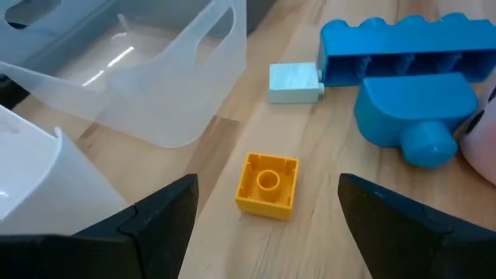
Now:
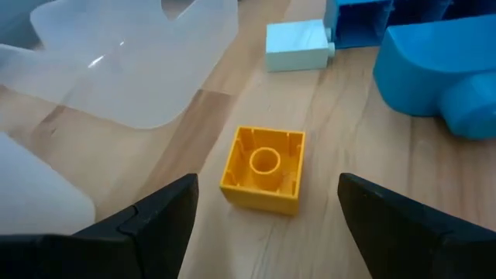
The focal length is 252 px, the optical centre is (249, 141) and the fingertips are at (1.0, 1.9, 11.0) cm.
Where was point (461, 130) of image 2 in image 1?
[413, 161]
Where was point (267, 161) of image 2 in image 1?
[270, 180]
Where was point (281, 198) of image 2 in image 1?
[279, 208]
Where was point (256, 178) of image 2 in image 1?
[261, 193]
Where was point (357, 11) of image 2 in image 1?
[342, 60]
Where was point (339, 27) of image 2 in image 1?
[328, 70]
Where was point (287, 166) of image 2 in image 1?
[284, 185]
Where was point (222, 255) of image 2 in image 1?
[234, 250]
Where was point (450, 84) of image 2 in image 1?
[408, 126]
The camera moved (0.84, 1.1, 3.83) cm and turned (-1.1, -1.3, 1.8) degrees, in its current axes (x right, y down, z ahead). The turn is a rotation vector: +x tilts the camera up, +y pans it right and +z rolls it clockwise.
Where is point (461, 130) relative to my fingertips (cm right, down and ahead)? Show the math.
In image 1: (413, 161)
Lens distortion: small
Corrected for the turn = (413, 161) rotated by (1.1, 1.3, -1.8) degrees = (422, 151)
Shift in x = 422 - 461 = -39 px
Pixels from centre = 422 - 249 = 173 px
Depth = (focal length × move right - pixels from centre × move ahead) / shift = (252 × 0.84 - 173 × 3.83) / (-39) = (211.68 - 662.59) / (-39) = -450.91 / (-39) = 11.6 cm
Right of the camera = (x - centre x) × depth / focal length = (461 - 249) × 11.6 / 252 = 9.8 cm
Down from the camera = (y - centre y) × depth / focal length = (130 - 141) × 11.6 / 252 = -0.5 cm
From the fingertips = (right, down, depth) - fingertips = (9.8, -0.5, 11.6) - (1.0, 1.9, 11.0) = (8.8, -2.4, 0.6) cm
Between the fingers? no
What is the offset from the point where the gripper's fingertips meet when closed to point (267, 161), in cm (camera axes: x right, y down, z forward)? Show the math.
In image 1: (270, 180)
Lens distortion: small
Corrected for the turn = (270, 180) rotated by (1.1, 1.3, -1.8) degrees = (277, 174)
Shift in y = 174 - 161 = 13 px
Pixels from centre = 174 - 141 = 33 px
Depth = (focal length × move down - pixels from centre × move ahead) / shift = (252 × 1.1 - 33 × 3.83) / 13 = (277.2 - 126.39) / 13 = 150.81 / 13 = 11.6 cm
Right of the camera = (x - centre x) × depth / focal length = (267 - 249) × 11.6 / 252 = 0.8 cm
Down from the camera = (y - centre y) × depth / focal length = (161 - 141) × 11.6 / 252 = 0.9 cm
From the fingertips = (right, down, depth) - fingertips = (0.8, 0.9, 11.6) - (1.0, 1.9, 11.0) = (-0.2, -1.0, 0.6) cm
Between the fingers? maybe
